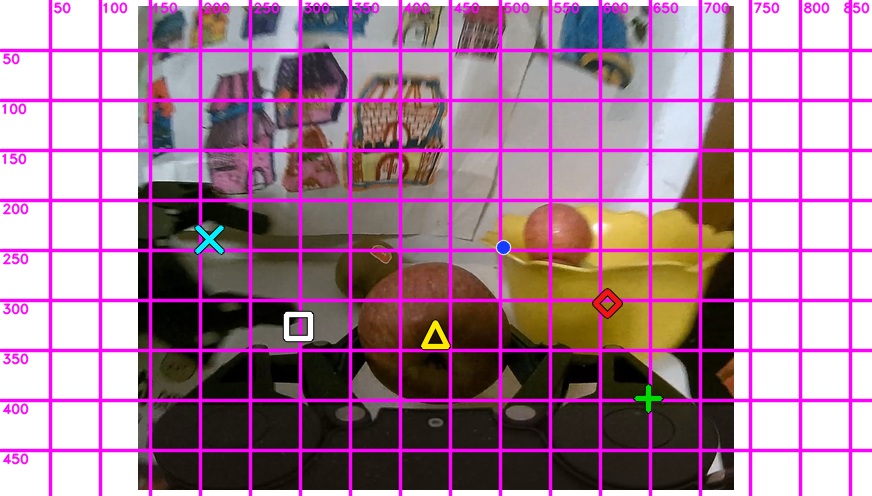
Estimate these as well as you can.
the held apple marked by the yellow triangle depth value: 9.7 cm
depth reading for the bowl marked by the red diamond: 14.1 cm
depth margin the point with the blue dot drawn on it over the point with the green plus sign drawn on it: 19.2 cm
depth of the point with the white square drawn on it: 21.4 cm
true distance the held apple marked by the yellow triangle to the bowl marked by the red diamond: 10.6 cm
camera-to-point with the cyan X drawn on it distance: 24.0 cm
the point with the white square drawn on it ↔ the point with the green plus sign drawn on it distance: 23.6 cm
